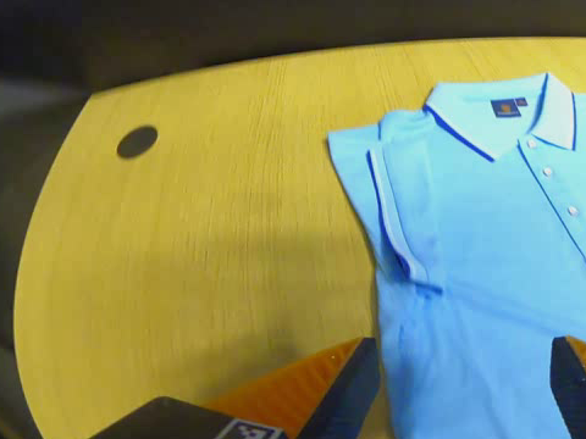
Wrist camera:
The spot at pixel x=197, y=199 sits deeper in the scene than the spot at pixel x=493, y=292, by 13 cm.
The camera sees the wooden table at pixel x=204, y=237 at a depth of 34 cm.
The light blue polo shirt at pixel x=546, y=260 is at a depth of 24 cm.
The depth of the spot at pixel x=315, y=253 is 30 cm.
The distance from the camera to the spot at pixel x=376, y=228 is 29 cm.
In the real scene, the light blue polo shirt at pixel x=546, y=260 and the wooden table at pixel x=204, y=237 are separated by 28 cm, point to point.
